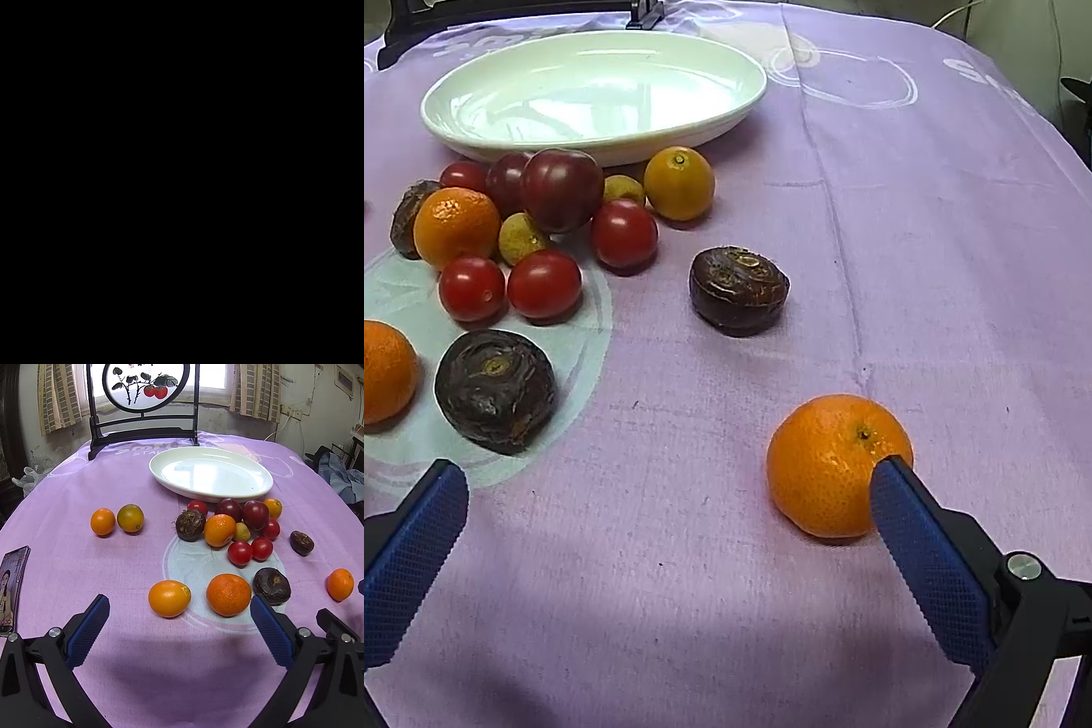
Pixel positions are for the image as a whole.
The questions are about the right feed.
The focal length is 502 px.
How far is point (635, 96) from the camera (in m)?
0.37
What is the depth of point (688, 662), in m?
0.12
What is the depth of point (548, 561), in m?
0.14
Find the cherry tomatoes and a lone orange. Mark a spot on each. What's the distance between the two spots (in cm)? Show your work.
Cherry tomatoes: at (546, 285), depth ≈ 20.1 cm
Lone orange: at (836, 465), depth ≈ 13.0 cm
Gap across the image ≈ 11.1 cm
Depth gap = 20.1 - 13.0 = 7.1 cm
Total distance = √(gap across the image² + depth gap²) = √(11.1² + 7.1²) = 13.2 cm
